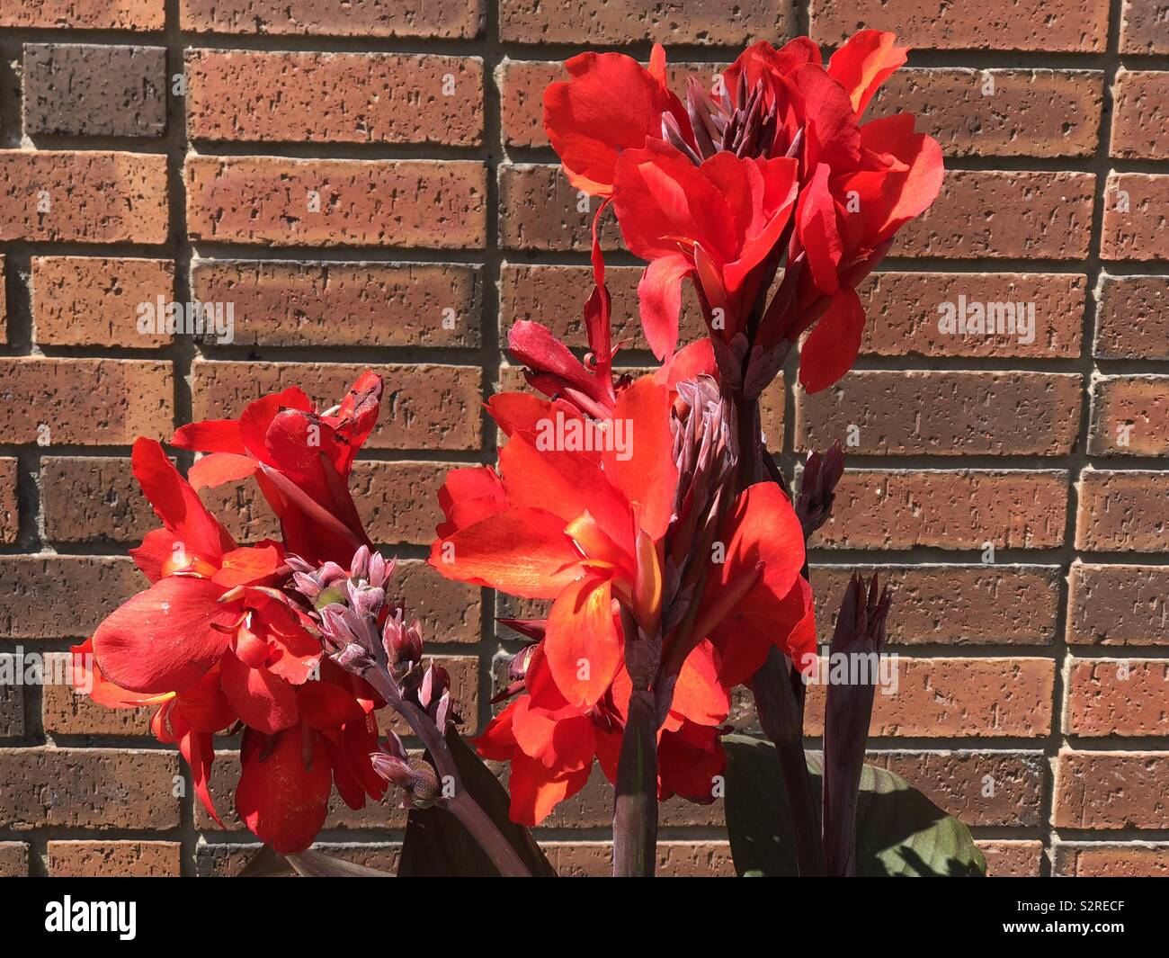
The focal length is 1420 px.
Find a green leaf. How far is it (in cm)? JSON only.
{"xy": [879, 821], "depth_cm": 68.0}
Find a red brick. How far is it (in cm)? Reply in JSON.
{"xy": [339, 202], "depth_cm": 103.4}
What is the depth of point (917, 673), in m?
1.102
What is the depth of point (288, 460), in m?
0.580
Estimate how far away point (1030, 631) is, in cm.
108.9
